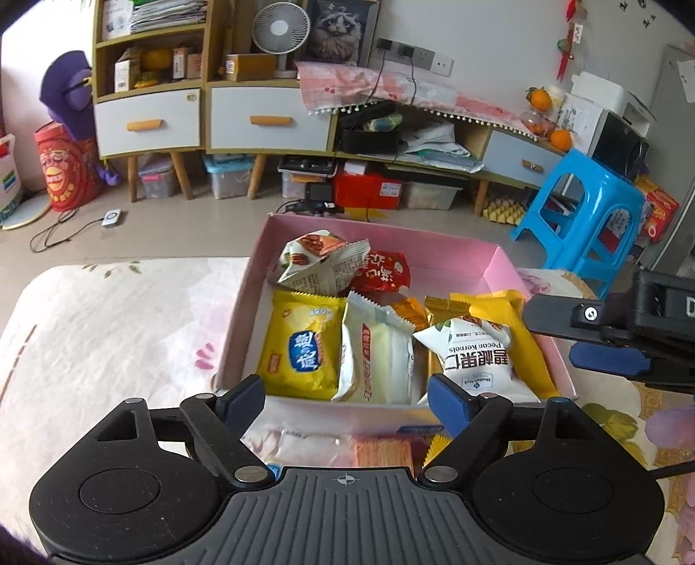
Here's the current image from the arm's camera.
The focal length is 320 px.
which is nearer, the spot at (200, 149) or the spot at (312, 219)
the spot at (312, 219)
Estimate the distance from the camera to the spot at (210, 378).
215 millimeters
From where this photo was taken, how far away is the spot at (199, 137)?
808 millimeters
Distance of the spot at (543, 396) from camera < 110 millimeters?
nope
